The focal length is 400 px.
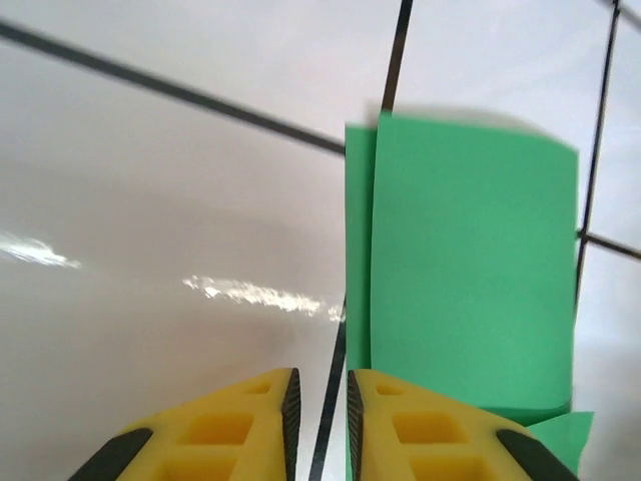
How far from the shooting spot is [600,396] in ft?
0.53

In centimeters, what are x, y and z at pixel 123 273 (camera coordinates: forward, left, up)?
(9.1, 4.5, -0.7)

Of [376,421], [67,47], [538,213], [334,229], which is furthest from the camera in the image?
[538,213]

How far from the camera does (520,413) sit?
0.468ft

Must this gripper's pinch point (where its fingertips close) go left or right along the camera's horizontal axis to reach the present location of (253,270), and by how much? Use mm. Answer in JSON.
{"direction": "left", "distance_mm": 18}

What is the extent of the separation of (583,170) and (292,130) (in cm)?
12.4

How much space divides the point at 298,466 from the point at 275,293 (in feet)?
0.16

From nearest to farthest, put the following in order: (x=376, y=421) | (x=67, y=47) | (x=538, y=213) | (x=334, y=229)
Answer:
(x=376, y=421)
(x=67, y=47)
(x=334, y=229)
(x=538, y=213)

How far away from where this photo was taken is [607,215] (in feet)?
0.54

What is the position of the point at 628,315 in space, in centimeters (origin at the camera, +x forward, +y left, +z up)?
(16.9, -13.4, -3.1)

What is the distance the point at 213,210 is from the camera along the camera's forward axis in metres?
0.10

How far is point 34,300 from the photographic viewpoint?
0.277ft

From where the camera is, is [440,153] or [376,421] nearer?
[376,421]

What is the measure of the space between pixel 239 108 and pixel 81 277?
5.5 cm

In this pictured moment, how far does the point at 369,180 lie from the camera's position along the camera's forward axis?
0.386 feet

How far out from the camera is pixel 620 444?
167mm

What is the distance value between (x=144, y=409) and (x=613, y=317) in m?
0.18

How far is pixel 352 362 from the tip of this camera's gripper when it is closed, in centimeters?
2.3

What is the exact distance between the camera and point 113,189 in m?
0.09

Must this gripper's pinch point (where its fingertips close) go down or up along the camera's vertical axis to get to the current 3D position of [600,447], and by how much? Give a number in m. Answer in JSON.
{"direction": "down", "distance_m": 0.050}

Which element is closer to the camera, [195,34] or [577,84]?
[195,34]

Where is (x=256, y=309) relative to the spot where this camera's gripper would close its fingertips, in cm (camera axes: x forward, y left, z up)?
(1.0, 1.8, 1.7)

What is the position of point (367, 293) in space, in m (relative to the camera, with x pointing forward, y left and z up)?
(0.117, -0.014, -0.015)

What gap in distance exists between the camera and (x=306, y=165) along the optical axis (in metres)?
0.11

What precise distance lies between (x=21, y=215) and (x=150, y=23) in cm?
5.3

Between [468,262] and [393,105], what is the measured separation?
2.24 inches

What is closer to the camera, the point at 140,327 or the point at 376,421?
the point at 376,421
